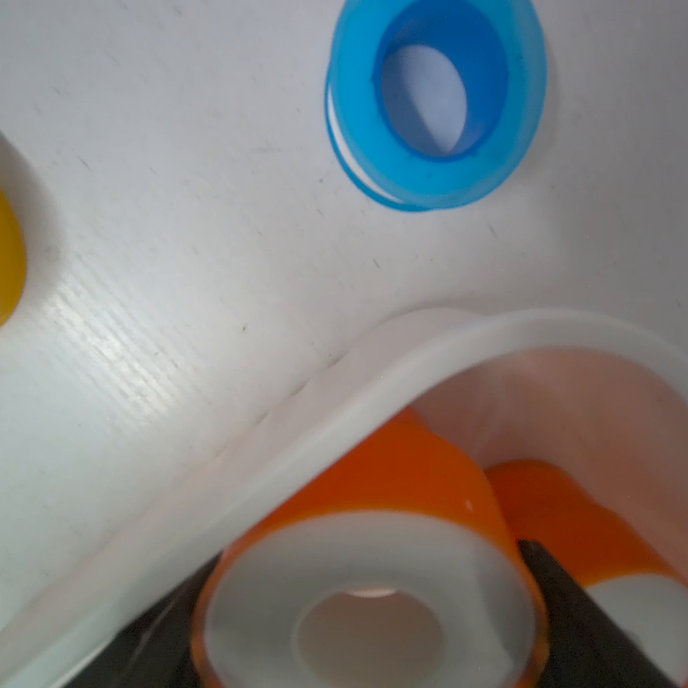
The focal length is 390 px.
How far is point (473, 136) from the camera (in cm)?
10.5
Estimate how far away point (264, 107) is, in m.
0.108
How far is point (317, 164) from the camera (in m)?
0.114
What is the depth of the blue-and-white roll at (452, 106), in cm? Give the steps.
Real size ≈ 5.5 cm
Endpoints: (326, 106), (543, 106)
Apparent size = 543 - 326 = 217 px
Distance = focal length * real size / apparent size = 390 * 5.5 / 217 = 9.9 cm
